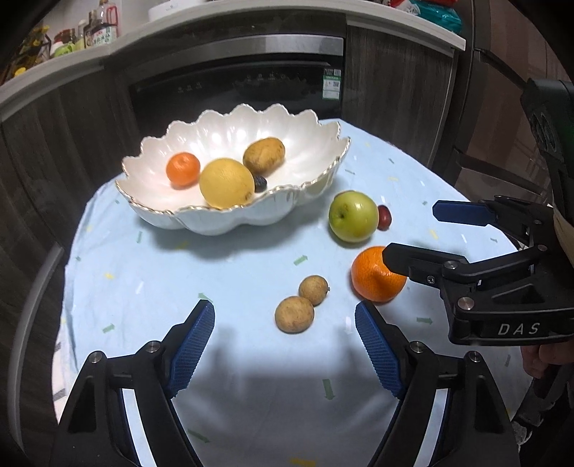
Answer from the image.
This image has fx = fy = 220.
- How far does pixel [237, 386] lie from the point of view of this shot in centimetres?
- approx. 12.4 cm
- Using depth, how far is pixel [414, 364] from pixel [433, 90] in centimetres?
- approx. 67.3 cm
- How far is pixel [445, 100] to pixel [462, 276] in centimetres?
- approx. 66.1 cm
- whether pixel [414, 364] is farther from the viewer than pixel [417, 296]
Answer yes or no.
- no
